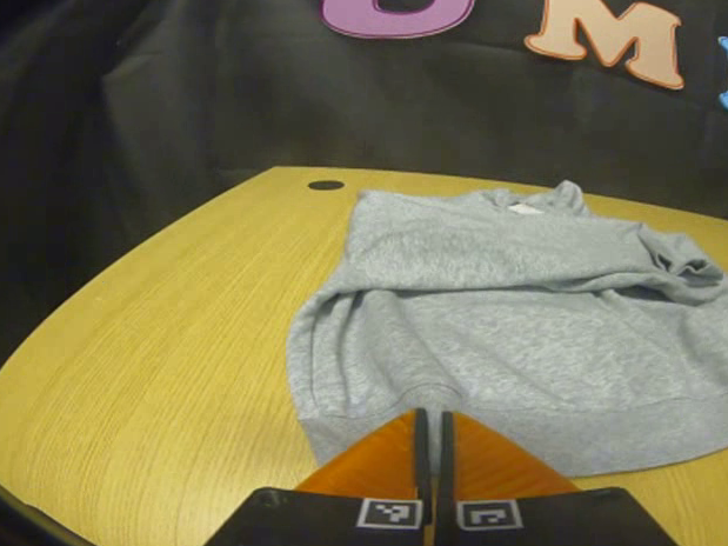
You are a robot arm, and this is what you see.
How far from the camera would you say the worktop near (159, 378) is? Roughly 20.2 cm.
Depth of the point at (348, 386) from the viewer? Roughly 19.8 cm.
Where along the depth axis is the point at (198, 493), counting from the camera? Roughly 13.7 cm.
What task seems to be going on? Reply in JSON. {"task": "folding a sweatshirt"}
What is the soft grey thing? It is a grey long-sleeved sweatshirt.
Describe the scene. A grey sweatshirt lies partly folded on a light wood-grain table, seen from above a gripper with orange fingers. Behind the table hangs a dark backdrop with colourful cut-out letters along the top.
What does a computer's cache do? It keeps frequently used data close at hand so it can be accessed faster.
